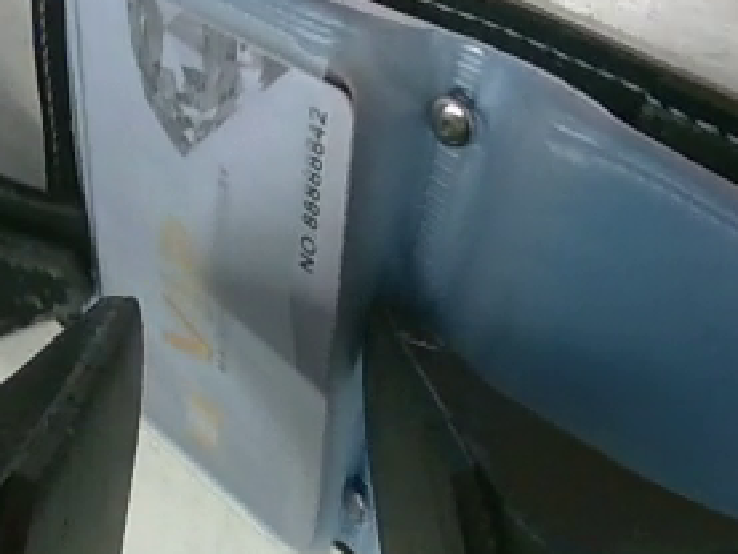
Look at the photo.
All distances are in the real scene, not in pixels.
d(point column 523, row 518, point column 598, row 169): 2 inches
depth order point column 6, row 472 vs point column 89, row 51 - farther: point column 89, row 51
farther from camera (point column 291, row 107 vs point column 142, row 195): point column 142, row 195
